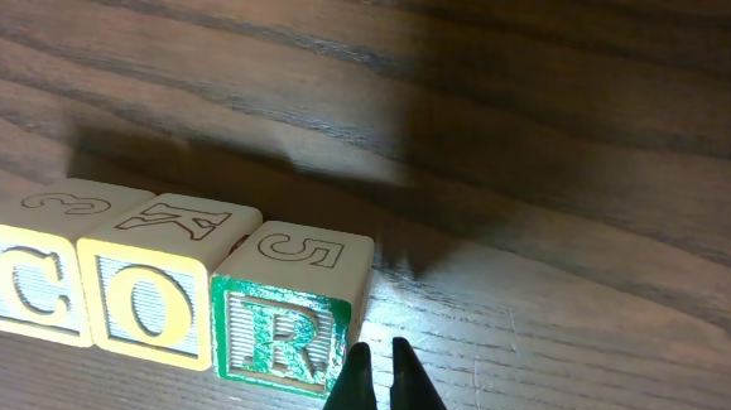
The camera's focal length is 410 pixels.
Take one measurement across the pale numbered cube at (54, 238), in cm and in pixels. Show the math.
Physical span ≈ 4.1 cm
Endpoints: (35, 336), (67, 179)
Apparent span = √((67 - 35)² + (336 - 179)²) = 160 px
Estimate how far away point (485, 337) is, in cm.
11.4
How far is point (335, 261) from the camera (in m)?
0.09
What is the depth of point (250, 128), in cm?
10.1
